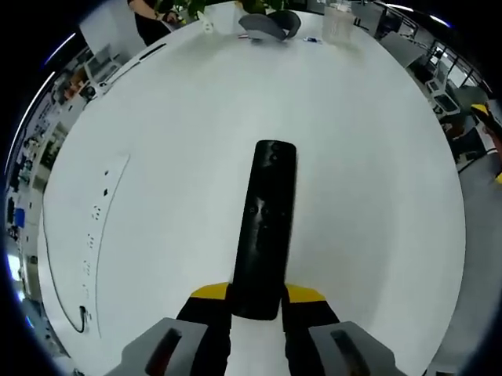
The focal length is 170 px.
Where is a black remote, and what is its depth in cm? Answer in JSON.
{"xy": [256, 287], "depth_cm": 10.5}
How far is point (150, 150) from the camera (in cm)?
16.9
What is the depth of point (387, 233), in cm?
13.1
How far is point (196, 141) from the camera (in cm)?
16.8
